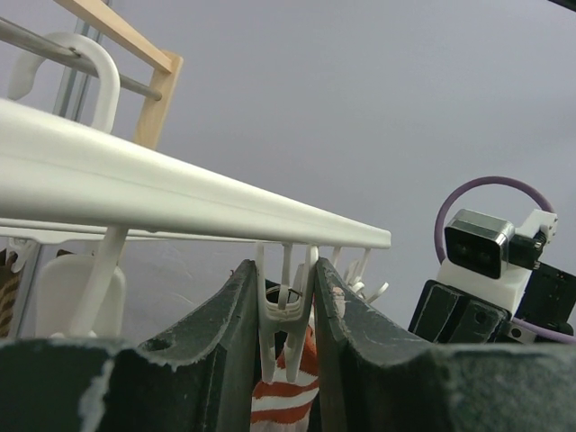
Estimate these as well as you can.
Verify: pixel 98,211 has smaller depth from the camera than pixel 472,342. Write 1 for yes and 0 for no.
1

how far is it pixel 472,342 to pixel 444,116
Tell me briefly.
The distance is about 499 mm.

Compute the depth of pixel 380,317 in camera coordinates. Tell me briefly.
About 90 mm from the camera.

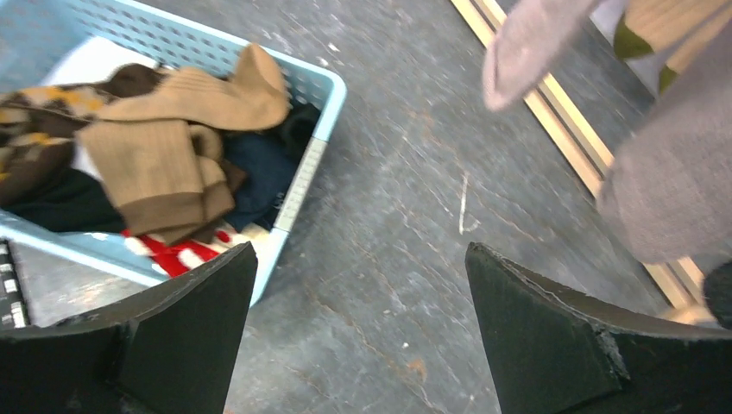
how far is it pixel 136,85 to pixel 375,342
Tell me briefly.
The distance is about 317 mm.

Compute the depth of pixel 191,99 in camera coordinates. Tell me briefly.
About 315 mm from the camera.

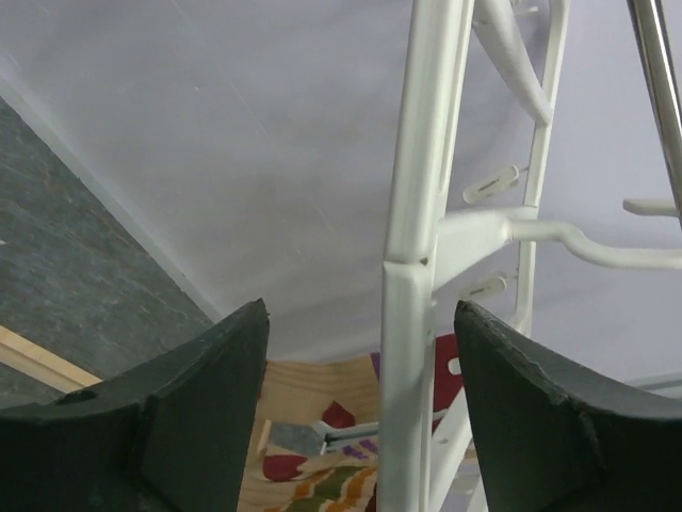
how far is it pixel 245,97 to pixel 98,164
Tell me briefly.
The distance is about 227 mm.

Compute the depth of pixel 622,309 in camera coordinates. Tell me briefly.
About 527 mm from the camera.

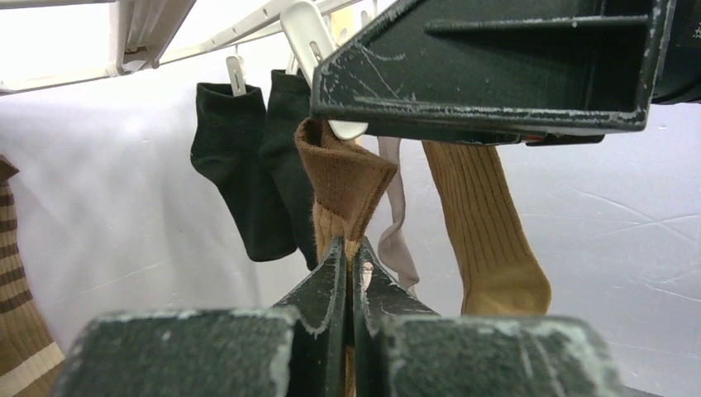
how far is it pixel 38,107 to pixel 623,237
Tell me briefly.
The distance is about 735 mm.

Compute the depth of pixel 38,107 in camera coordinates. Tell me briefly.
About 360 mm from the camera.

